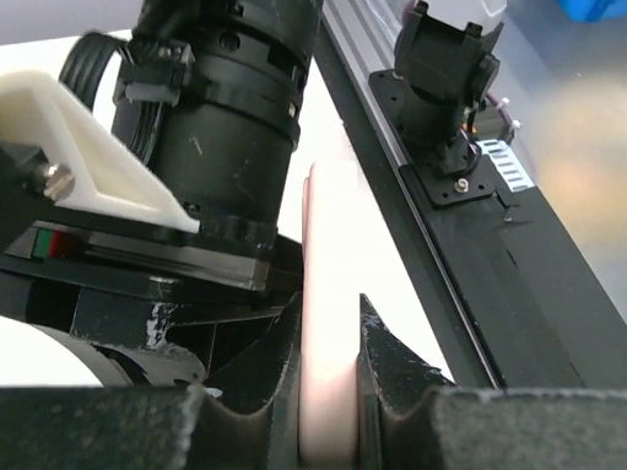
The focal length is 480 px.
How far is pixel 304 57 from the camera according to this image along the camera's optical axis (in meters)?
0.15

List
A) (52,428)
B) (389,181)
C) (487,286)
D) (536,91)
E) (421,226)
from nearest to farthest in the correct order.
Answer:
1. (52,428)
2. (487,286)
3. (421,226)
4. (389,181)
5. (536,91)

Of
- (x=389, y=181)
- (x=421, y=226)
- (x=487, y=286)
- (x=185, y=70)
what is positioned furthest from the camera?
(x=389, y=181)

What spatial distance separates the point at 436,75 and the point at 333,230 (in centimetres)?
35.5

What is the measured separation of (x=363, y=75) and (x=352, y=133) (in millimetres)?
93

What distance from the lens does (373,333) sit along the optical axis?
0.11 m

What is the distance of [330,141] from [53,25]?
39.3 centimetres

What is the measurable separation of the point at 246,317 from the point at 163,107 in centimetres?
6.3

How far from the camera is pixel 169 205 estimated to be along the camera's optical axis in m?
0.11

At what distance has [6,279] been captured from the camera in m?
0.11

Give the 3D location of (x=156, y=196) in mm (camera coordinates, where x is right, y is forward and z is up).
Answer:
(-33, 104, 8)

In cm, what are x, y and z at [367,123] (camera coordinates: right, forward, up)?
(6.0, 53.3, 12.3)

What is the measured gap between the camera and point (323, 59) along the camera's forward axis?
588mm

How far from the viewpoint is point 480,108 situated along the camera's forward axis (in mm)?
471

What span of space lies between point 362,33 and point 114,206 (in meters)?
0.58

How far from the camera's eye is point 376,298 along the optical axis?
16.38 inches

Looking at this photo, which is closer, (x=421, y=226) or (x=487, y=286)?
(x=487, y=286)

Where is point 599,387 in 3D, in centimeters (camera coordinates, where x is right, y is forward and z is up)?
(23.3, 37.5, -12.4)

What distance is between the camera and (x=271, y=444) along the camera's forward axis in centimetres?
5.7

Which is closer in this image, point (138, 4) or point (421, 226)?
point (421, 226)

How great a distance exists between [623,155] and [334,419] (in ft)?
1.85

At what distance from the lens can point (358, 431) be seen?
0.294 ft
